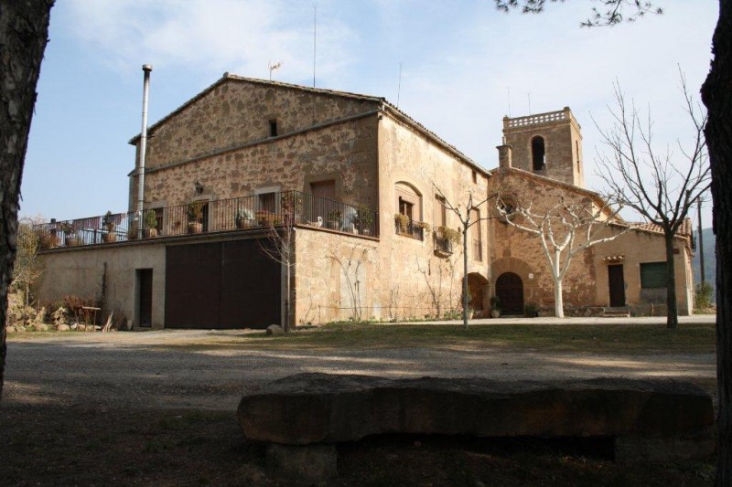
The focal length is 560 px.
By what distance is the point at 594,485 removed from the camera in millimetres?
3029

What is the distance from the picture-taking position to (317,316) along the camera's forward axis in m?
15.7

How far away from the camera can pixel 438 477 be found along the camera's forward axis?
3037mm

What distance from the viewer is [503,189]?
28047 millimetres

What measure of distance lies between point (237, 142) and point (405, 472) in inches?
806

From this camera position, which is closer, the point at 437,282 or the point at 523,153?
the point at 437,282

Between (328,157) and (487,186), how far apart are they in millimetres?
11218

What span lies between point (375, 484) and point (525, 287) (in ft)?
83.1

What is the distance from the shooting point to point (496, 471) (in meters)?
3.13

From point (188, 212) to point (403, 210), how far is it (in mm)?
7485

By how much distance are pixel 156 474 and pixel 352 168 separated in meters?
16.6

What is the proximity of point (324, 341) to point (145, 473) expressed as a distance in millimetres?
8466

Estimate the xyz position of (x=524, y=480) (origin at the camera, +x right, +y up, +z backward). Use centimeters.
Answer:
(87, -130, -307)

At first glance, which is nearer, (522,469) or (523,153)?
(522,469)

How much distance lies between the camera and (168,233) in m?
22.0

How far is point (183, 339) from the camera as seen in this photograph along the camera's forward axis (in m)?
13.3

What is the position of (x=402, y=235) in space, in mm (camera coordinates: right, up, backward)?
(1274, 290, -19781)

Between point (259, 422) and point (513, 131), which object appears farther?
point (513, 131)

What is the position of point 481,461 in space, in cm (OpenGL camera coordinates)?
(66, -125, -322)

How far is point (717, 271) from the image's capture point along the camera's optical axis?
8.15ft

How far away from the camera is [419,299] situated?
20.8 meters

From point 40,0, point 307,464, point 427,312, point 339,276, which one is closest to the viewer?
point 40,0

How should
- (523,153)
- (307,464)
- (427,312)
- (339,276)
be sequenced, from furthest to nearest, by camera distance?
(523,153)
(427,312)
(339,276)
(307,464)
